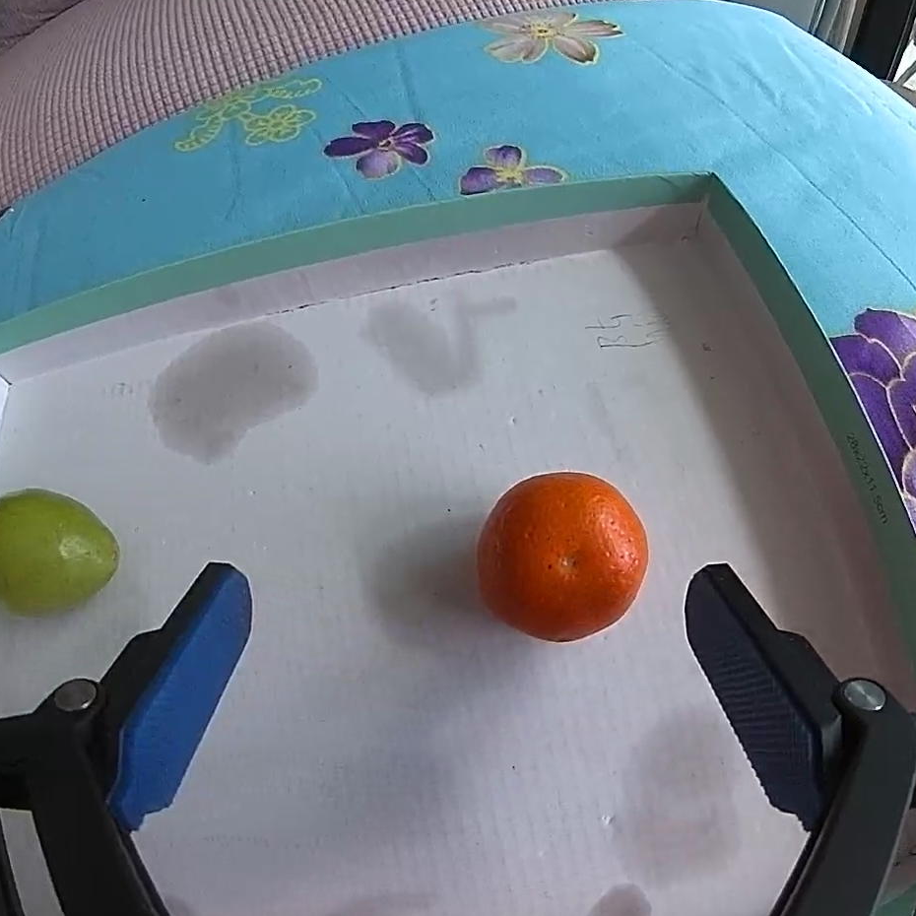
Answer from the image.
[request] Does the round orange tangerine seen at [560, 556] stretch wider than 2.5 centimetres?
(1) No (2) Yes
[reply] (2) Yes
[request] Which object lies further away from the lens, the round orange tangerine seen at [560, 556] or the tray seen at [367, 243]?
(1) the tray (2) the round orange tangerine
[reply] (1) the tray
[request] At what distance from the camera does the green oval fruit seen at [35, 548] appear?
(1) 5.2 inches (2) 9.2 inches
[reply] (1) 5.2 inches
